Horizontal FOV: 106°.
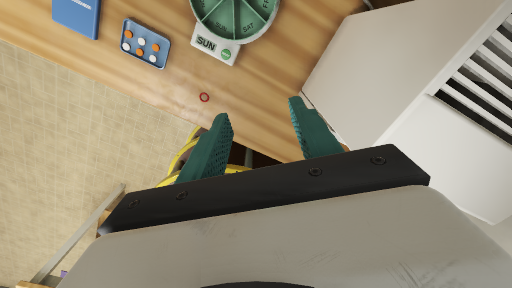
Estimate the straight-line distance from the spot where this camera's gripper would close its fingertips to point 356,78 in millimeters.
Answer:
175

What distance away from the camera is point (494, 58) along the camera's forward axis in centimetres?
15.7

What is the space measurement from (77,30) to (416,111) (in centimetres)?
61.0

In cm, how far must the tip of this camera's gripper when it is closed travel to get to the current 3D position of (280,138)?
37.1

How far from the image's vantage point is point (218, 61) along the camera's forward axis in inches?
17.85

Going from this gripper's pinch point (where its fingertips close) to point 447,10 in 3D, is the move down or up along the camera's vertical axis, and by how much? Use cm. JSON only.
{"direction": "up", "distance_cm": 9.7}

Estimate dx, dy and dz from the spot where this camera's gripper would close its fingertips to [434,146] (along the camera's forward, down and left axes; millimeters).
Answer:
(8, 28, -172)

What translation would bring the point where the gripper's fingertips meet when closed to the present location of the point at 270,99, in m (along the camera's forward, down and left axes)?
(0.312, -0.087, -0.033)

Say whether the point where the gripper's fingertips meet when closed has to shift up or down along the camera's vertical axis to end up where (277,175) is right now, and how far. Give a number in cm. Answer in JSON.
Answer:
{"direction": "down", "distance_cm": 3.7}

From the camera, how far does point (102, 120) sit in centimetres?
145.3

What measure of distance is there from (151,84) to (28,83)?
1564mm

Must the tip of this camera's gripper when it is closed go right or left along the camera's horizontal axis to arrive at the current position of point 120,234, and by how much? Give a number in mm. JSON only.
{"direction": "left", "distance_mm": 48}

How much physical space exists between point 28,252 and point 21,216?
654mm

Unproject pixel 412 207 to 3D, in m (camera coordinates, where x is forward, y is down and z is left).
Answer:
(0.048, 0.016, -0.038)

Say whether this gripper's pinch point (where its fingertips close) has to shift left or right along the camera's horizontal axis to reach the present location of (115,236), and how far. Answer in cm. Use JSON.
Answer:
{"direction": "left", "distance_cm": 5.0}

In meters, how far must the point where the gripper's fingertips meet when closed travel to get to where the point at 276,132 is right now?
0.360

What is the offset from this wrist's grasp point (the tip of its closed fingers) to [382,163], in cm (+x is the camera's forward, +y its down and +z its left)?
(-12.0, 3.2, -3.8)

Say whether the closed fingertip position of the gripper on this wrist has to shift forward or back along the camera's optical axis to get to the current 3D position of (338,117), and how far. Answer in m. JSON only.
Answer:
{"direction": "forward", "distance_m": 0.090}

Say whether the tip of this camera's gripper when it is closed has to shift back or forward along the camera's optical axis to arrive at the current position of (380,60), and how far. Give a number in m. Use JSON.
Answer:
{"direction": "forward", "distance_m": 0.056}

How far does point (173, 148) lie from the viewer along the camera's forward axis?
1.565m
